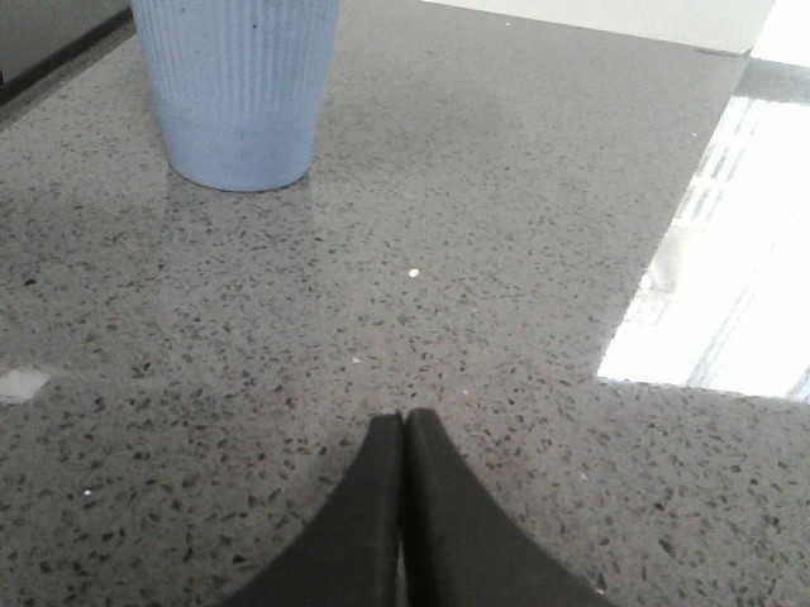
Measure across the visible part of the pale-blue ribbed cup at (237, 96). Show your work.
True size ≈ 5.9 cm
Edge pixels: (155, 96), (324, 96)
Size in pixels = 324 − 155 = 169 px
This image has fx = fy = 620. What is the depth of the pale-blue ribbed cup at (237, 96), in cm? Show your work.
Depth = focal length × true size / size in pixels = 620 × 5.9 / 169 = 21.6 cm
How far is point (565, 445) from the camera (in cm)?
16.1
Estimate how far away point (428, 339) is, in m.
0.18
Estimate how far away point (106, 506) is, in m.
0.13
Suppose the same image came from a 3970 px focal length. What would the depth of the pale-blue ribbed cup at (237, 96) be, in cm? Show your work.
Depth = focal length × true size / size in pixels = 3970 × 5.9 / 169 = 138.6 cm
